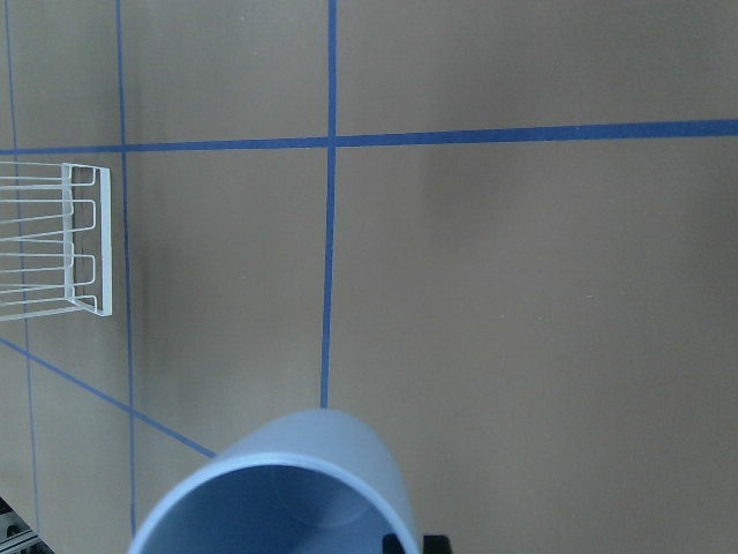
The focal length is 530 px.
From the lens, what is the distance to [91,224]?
0.725 m

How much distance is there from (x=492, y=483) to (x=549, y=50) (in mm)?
327

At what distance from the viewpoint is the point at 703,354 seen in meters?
0.326

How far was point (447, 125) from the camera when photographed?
428 millimetres

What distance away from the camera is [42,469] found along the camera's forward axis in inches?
35.08

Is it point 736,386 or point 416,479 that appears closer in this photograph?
point 736,386

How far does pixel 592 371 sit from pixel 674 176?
13.8cm

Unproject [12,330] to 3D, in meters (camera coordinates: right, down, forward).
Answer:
(-0.636, 0.099, 0.945)

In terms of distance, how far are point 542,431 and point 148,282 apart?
1.827 ft

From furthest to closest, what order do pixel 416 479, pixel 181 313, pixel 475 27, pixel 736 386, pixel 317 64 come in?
1. pixel 181 313
2. pixel 317 64
3. pixel 416 479
4. pixel 475 27
5. pixel 736 386

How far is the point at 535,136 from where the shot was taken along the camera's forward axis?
38.3 cm

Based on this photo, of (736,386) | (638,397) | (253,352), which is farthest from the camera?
(253,352)

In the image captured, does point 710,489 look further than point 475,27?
No

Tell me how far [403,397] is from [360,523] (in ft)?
0.892

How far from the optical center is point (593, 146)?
35.9 centimetres

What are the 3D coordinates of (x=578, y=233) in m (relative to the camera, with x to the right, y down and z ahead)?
(0.145, -0.029, 0.368)

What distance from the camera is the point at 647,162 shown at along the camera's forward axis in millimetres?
339

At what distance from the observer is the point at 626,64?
344 mm

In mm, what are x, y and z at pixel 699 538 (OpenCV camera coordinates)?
(207, 165, 331)

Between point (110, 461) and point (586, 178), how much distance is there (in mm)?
727

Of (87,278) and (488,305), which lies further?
(87,278)

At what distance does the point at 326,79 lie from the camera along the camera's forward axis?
0.494 m

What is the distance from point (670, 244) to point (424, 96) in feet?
0.719
